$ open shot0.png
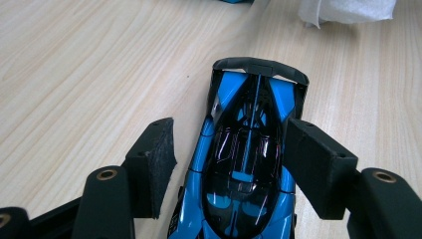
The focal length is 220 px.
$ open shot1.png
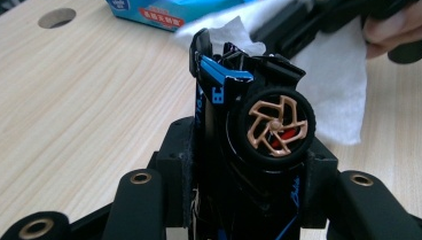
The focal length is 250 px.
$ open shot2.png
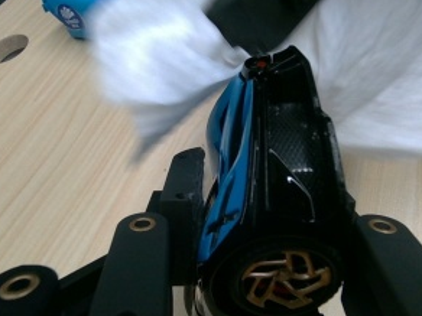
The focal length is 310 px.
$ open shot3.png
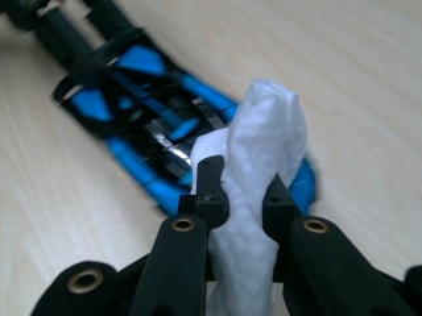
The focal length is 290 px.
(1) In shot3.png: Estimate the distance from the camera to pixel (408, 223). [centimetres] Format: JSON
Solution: {"value_cm": 14.1}
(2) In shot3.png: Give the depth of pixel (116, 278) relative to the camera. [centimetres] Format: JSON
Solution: {"value_cm": 5.7}
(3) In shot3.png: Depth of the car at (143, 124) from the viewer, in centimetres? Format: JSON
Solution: {"value_cm": 14.8}
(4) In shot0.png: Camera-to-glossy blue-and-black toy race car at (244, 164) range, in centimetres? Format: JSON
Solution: {"value_cm": 12.2}
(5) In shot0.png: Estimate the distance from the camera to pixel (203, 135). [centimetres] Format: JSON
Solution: {"value_cm": 14.0}
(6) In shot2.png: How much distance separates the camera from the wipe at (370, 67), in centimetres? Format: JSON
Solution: {"value_cm": 10.8}
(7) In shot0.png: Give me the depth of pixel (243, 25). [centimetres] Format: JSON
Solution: {"value_cm": 22.5}
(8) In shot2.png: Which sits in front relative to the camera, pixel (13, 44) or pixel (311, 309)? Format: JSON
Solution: {"value": "pixel (311, 309)"}
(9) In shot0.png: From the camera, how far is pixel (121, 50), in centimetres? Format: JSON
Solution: {"value_cm": 21.1}
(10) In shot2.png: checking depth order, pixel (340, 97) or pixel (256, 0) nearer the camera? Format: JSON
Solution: {"value": "pixel (256, 0)"}
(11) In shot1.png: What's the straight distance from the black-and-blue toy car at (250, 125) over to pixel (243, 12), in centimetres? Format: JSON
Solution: {"value_cm": 6.6}
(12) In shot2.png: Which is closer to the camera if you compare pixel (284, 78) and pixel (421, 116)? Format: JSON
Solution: {"value": "pixel (284, 78)"}
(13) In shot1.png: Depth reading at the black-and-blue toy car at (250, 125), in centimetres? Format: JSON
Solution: {"value_cm": 7.3}
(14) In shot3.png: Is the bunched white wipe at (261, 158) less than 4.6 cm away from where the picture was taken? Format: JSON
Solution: {"value": false}
